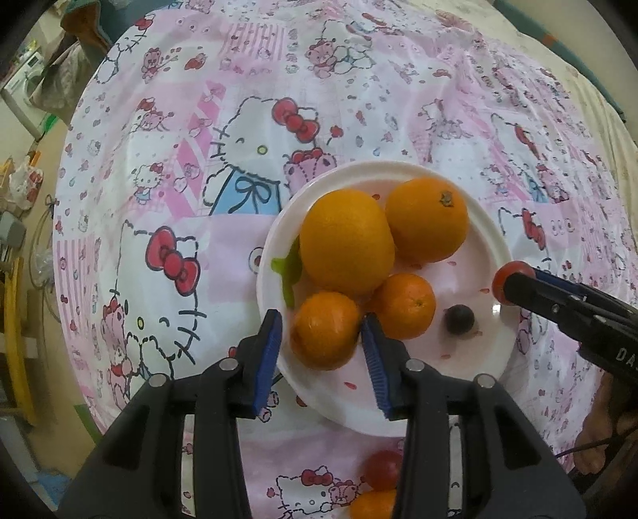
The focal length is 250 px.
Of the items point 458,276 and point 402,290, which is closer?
point 402,290

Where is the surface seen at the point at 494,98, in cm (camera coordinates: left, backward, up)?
(-26.5, -24.4, 24.1)

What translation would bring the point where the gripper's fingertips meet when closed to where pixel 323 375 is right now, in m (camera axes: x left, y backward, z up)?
(-0.002, -0.006, -0.037)

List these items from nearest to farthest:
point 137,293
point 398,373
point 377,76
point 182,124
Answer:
point 398,373
point 137,293
point 182,124
point 377,76

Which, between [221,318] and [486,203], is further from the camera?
[486,203]

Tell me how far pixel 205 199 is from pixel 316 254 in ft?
0.32

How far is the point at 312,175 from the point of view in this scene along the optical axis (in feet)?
0.60

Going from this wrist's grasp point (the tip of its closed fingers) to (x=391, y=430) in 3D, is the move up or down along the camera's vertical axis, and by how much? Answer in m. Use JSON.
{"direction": "down", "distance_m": 0.069}

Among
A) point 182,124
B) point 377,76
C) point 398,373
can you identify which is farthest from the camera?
point 377,76

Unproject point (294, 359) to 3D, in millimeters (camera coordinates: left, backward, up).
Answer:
(15, -132, -59)

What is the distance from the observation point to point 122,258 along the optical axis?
129 mm

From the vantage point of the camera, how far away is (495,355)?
5.45 inches

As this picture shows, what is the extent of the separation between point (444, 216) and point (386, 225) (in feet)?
0.13

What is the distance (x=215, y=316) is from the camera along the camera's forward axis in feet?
0.46

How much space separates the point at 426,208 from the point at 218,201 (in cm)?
14.1

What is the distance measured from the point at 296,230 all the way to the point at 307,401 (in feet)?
0.34

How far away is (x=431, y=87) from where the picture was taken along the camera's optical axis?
0.23m

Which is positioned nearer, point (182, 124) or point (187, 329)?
point (187, 329)

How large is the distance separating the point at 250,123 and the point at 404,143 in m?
0.14

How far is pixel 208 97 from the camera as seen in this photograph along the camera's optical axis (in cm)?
19.1

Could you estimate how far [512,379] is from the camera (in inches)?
5.68

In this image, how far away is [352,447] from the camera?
132mm

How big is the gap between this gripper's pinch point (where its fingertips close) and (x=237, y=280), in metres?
0.06

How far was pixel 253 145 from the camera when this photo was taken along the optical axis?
0.18 metres

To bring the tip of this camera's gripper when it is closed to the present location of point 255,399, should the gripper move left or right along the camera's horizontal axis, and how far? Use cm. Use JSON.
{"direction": "left", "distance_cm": 2.0}

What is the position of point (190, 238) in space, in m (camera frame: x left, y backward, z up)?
(0.089, -0.151, 0.012)

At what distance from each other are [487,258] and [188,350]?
0.23 meters
